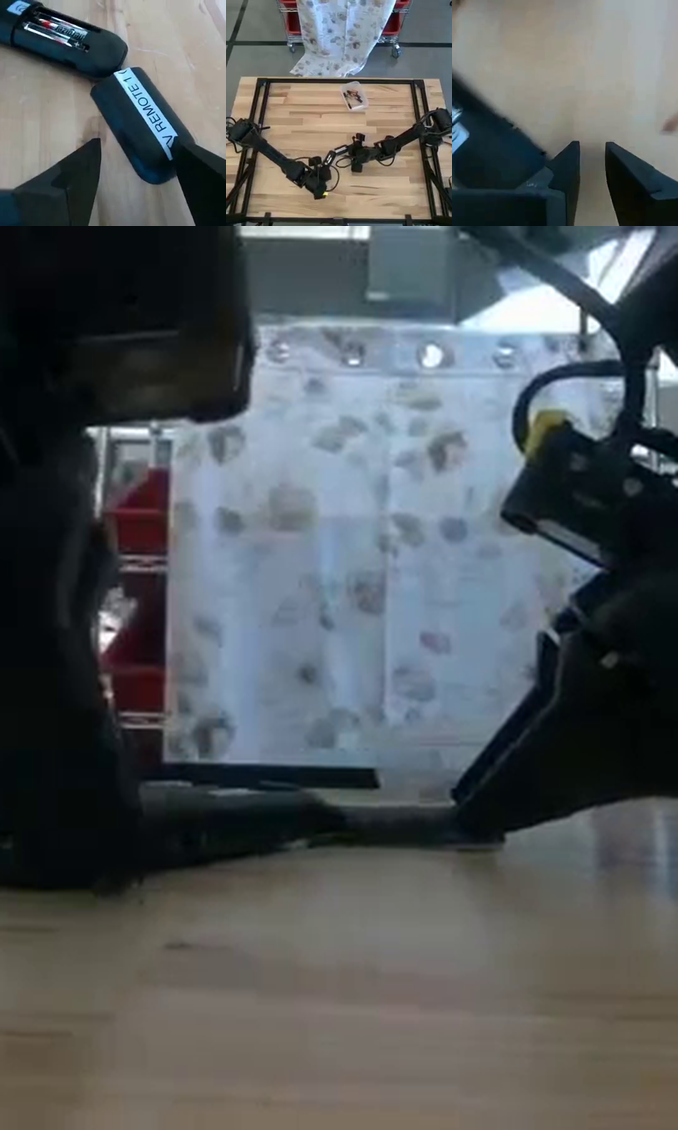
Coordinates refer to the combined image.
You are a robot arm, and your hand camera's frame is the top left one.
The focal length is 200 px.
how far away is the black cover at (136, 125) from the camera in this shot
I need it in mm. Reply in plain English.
From the viewpoint of this photo, the black cover at (136, 125) is 107 mm away.

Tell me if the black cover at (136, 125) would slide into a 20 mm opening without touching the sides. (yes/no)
no

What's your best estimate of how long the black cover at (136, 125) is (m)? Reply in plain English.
The span of the black cover at (136, 125) along its longest direction is 0.064 m.

